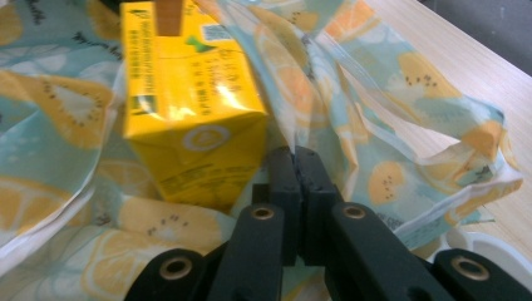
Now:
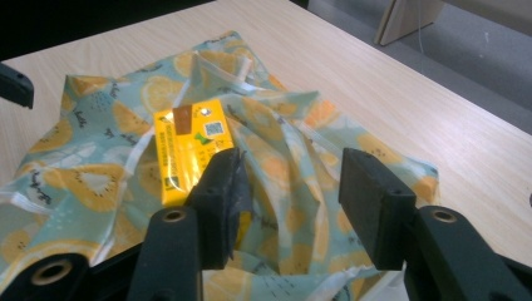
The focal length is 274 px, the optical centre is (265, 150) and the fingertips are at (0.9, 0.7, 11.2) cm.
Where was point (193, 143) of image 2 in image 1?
[184, 50]
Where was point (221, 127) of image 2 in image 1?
[227, 31]
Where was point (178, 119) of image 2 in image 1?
[163, 15]
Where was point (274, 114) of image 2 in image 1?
[295, 31]
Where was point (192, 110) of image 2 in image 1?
[184, 5]
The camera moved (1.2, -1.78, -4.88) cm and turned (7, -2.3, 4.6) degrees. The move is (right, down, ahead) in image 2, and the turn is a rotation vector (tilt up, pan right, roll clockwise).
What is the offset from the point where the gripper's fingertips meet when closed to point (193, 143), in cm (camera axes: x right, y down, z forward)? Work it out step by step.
In image 1: (184, 50)
Lens distortion: small
Without the rotation = (184, 50) rotated by (-7, 2.3, -4.6) degrees = (192, 93)
Disparity in y = 93 - 143 = -50 px
Pixels from centre = 93 - 150 = -57 px
Depth = (focal length × move down - pixels from centre × move ahead) / disparity = (274 × (-1.78) - (-57) × (-4.88)) / (-50) = (-487.72 - 278.16) / (-50) = -765.88 / (-50) = 15.3 cm
Right of the camera = (x - centre x) × depth / focal length = (193 - 265) × 15.3 / 274 = -4.0 cm
Down from the camera = (y - centre y) × depth / focal length = (143 - 150) × 15.3 / 274 = -0.4 cm
Offset = (right, down, depth) - fingertips = (-4.0, -0.4, 15.3) - (0.9, 0.7, 11.2) = (-4.9, -1.1, 4.1) cm
Between the fingers? no
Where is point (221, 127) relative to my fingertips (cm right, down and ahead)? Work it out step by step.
In image 1: (227, 31)
Lens distortion: small
Without the rotation = (227, 31) rotated by (-7, 2.3, -4.6) degrees = (232, 72)
Disparity in y = 72 - 127 = -55 px
Pixels from centre = 72 - 150 = -78 px
Depth = (focal length × move down - pixels from centre × move ahead) / disparity = (274 × (-1.78) - (-78) × (-4.88)) / (-55) = (-487.72 - 380.64) / (-55) = -868.36 / (-55) = 15.8 cm
Right of the camera = (x - centre x) × depth / focal length = (221 - 265) × 15.8 / 274 = -2.5 cm
Down from the camera = (y - centre y) × depth / focal length = (127 - 150) × 15.8 / 274 = -1.3 cm
Offset = (right, down, depth) - fingertips = (-2.5, -1.3, 15.8) - (0.9, 0.7, 11.2) = (-3.4, -2.0, 4.6) cm
Between the fingers? no
